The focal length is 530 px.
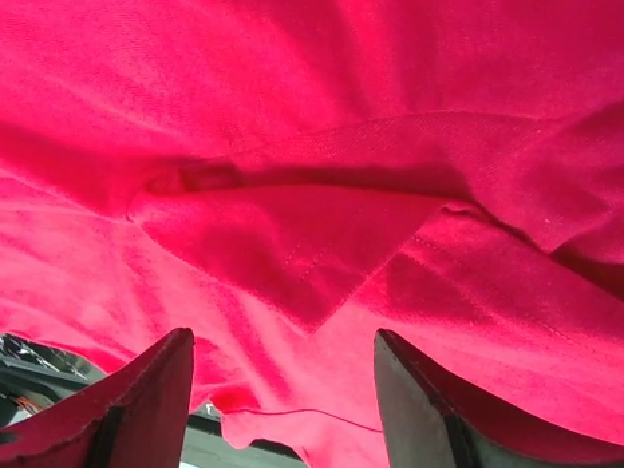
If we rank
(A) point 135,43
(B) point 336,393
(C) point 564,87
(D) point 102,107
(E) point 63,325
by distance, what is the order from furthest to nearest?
(E) point 63,325, (B) point 336,393, (D) point 102,107, (A) point 135,43, (C) point 564,87

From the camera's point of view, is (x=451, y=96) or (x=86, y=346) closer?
(x=451, y=96)

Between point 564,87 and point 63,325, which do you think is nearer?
point 564,87

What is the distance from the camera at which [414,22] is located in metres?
0.110

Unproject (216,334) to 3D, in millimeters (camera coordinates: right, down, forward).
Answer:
(-50, 53, 271)

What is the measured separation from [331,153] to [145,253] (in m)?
0.121

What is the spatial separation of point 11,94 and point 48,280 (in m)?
0.150

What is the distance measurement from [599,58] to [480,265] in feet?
0.207

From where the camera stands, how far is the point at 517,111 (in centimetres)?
11.3

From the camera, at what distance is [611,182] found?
11.7 cm

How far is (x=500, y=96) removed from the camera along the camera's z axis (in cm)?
11.3

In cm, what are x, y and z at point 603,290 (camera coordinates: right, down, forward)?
(7.4, 1.5, 13.5)

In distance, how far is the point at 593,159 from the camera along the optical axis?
11.5 centimetres

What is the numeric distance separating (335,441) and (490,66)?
0.888 ft

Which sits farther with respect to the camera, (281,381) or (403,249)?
(281,381)

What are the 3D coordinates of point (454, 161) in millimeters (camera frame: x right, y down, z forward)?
(34, -17, 129)

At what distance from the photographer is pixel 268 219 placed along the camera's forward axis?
15.9 centimetres

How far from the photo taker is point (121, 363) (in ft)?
1.125

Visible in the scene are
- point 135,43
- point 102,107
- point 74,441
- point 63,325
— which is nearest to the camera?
point 74,441

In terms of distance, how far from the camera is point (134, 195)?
0.171m

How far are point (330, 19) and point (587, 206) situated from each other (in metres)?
0.072

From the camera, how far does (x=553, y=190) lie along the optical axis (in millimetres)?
124

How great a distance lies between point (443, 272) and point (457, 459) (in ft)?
0.274
